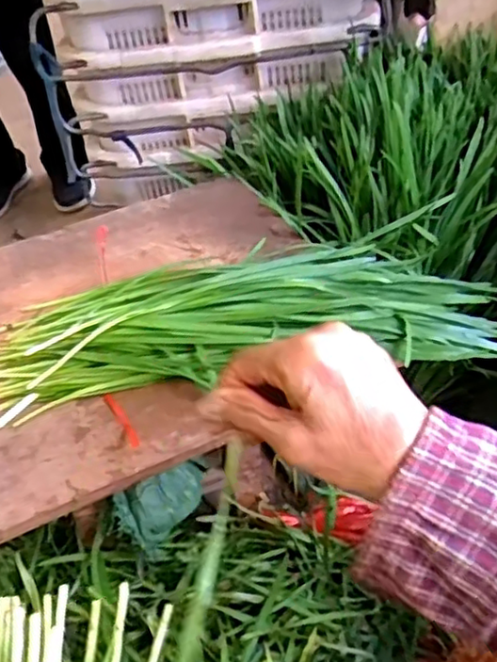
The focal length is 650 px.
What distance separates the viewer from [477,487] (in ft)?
0.900

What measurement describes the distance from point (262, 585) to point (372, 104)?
582mm

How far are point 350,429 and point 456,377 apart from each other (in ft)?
1.880

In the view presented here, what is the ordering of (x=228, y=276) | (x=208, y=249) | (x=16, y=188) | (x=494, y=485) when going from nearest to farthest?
1. (x=494, y=485)
2. (x=228, y=276)
3. (x=208, y=249)
4. (x=16, y=188)

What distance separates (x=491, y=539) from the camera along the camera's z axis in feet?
0.883

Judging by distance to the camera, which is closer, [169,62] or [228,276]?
[228,276]

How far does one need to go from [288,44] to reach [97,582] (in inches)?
28.41

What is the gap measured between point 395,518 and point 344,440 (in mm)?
40

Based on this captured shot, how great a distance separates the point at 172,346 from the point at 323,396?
0.308 m

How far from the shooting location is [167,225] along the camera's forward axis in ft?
2.642

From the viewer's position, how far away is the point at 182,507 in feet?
2.285

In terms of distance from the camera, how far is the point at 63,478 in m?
0.536

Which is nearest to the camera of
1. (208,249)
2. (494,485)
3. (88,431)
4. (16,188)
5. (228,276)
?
(494,485)

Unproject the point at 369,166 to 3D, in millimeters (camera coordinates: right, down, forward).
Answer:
(150, -205, 801)

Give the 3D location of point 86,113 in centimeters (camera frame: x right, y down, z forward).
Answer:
(-24.8, -33.3, 98.4)

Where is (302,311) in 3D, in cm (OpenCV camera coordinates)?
(5.0, -1.8, 59.9)

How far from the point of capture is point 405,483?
0.279 metres

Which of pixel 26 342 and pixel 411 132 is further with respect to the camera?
pixel 411 132

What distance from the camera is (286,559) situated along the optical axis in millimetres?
736

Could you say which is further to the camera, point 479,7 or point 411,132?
point 479,7

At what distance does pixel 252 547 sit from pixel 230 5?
713 millimetres

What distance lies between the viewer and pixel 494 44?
86.7 centimetres

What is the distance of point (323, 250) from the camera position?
70.4 centimetres
